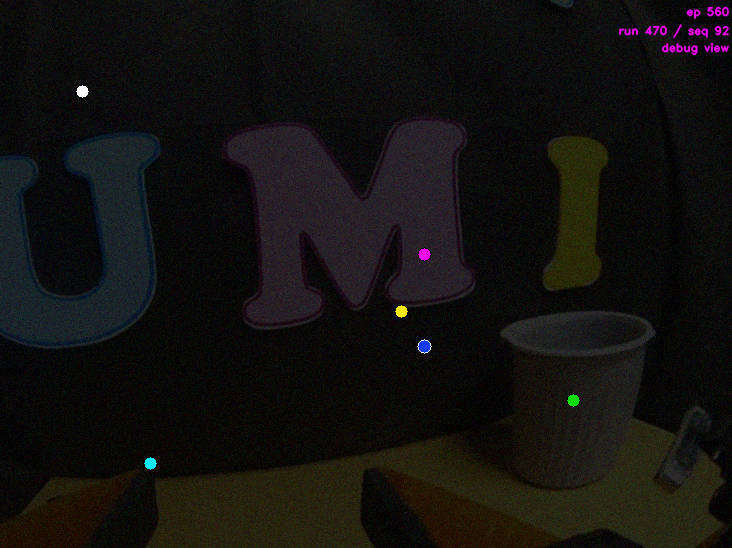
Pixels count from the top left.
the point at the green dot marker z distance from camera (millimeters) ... 514
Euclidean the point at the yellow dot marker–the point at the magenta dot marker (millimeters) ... 96
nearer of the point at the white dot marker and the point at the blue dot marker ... point at the white dot marker
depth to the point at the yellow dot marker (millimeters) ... 614
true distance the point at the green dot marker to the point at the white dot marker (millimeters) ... 774
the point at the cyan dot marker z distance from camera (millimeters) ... 552
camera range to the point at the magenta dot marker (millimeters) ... 595
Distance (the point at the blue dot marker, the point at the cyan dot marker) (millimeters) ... 470
